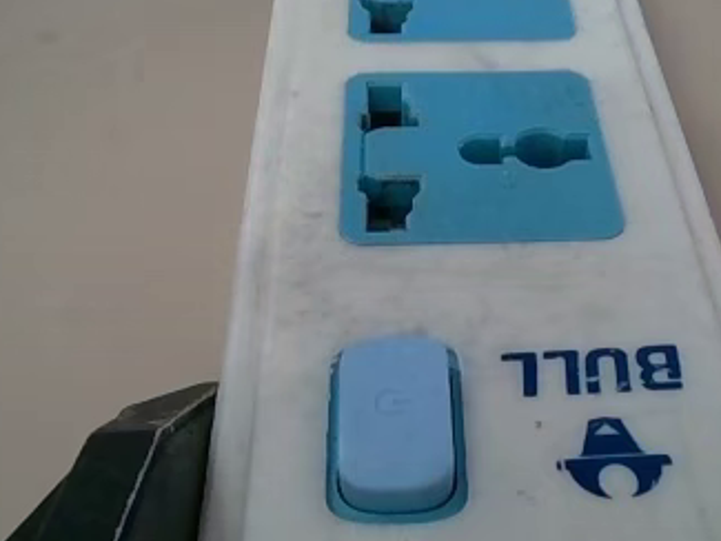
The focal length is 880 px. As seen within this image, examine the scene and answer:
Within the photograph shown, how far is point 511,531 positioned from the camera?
0.238 feet

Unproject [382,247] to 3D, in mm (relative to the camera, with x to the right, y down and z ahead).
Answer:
(3, -2, 96)

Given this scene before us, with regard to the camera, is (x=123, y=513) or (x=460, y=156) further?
(x=460, y=156)

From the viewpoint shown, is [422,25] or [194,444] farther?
[422,25]

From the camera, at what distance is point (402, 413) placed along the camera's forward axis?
0.08 meters

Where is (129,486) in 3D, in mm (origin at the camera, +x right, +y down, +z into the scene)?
(-18, 17, 70)

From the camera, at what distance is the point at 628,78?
117 mm

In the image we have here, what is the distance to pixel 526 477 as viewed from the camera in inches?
2.98

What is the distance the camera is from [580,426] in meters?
0.08

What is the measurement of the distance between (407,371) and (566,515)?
0.064 ft

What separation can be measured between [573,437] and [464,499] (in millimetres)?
12

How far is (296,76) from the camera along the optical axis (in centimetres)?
12.0

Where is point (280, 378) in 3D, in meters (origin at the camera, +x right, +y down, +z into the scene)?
(-0.008, 0.010, 0.085)

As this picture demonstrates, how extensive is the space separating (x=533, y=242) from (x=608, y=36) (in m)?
0.04

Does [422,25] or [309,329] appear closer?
[309,329]

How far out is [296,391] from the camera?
0.275ft

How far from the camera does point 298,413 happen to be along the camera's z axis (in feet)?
0.27

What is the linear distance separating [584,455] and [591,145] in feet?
0.14

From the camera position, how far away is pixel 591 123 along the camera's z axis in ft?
0.36

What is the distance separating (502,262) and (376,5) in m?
0.05
